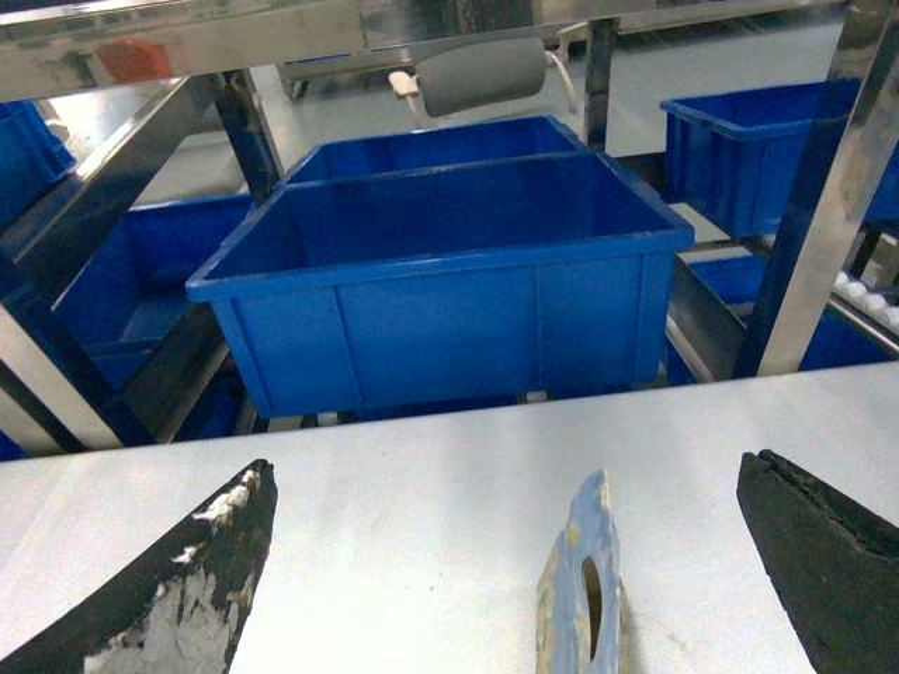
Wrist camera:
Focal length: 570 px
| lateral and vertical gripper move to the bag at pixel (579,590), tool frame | right: 4.7 cm; down: 17.0 cm |
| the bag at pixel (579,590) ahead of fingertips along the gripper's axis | 10.0 cm |
